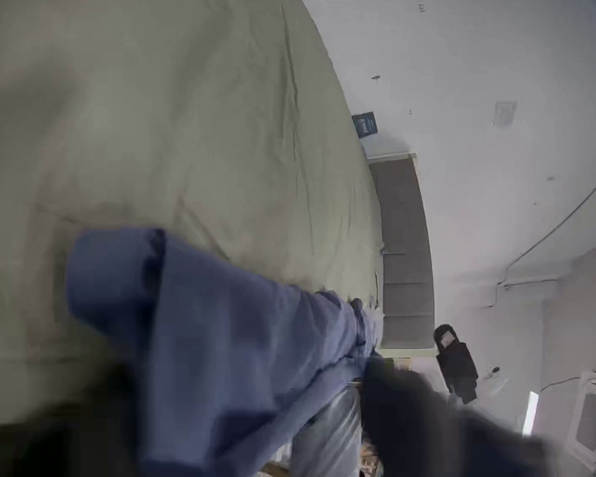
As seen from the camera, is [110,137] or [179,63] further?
[179,63]

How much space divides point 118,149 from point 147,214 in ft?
0.10

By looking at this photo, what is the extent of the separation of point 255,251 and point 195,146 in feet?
0.27

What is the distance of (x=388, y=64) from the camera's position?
90.5cm

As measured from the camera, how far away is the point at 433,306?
1073 mm

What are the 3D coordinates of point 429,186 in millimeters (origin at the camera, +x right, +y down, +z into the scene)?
(1071, -430, 1760)

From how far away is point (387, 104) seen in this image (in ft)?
3.72

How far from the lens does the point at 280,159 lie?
22.1 centimetres

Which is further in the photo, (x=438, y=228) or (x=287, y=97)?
(x=438, y=228)

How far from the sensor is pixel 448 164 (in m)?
1.50

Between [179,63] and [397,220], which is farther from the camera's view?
[397,220]

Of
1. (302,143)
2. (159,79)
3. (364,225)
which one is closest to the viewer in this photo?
(159,79)

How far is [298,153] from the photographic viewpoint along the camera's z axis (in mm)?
268

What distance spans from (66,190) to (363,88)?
1318mm

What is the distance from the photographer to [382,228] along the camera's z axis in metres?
1.28

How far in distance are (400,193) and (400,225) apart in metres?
0.21

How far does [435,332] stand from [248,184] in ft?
1.11

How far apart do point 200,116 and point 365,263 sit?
0.75m

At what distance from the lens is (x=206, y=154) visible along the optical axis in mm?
127

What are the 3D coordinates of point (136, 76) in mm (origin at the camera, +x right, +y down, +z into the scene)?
(-73, -80, 79)

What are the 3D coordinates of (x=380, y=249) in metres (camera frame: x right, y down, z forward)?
(0.419, 0.050, 1.181)

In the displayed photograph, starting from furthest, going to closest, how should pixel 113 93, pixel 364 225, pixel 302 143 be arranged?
pixel 364 225 → pixel 302 143 → pixel 113 93

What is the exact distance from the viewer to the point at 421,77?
930mm
